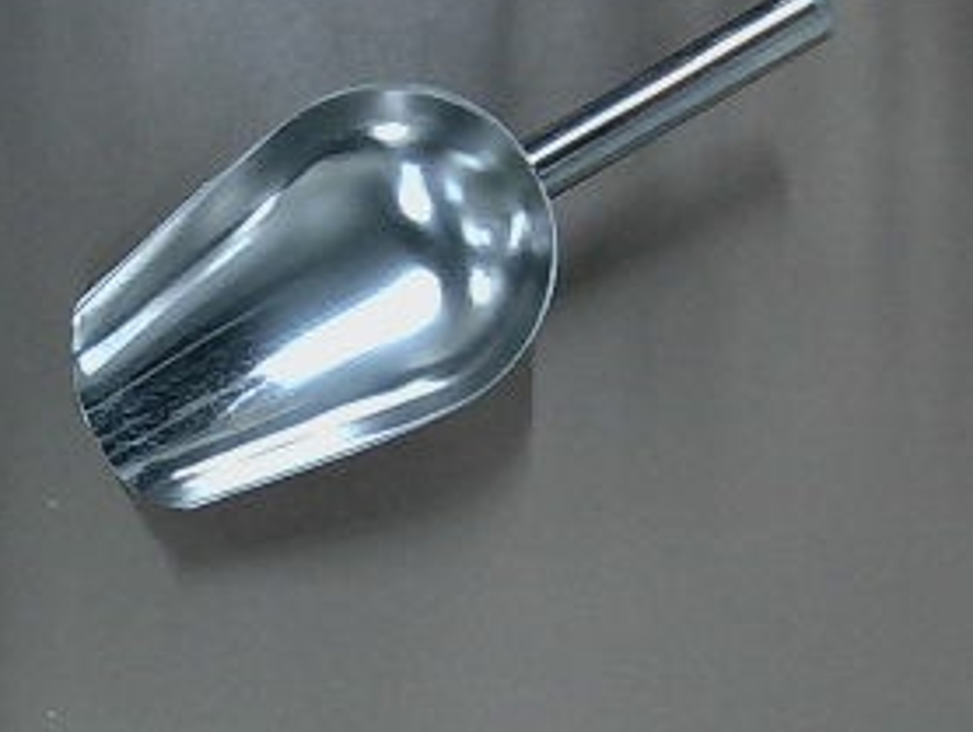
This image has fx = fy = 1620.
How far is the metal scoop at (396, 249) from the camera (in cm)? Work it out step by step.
Actual span ≈ 23.8 cm
Edges: (89, 425), (824, 5)
Span in pixels = √((824 − 89)² + (425 − 5)²) = 847 px
Distance from the camera = focal length × actual span ÷ span in pixels = 1620 × 23.8 ÷ 847 = 45.5 cm
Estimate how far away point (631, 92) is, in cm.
45.2
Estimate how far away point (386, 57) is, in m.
0.51
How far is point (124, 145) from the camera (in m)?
0.50
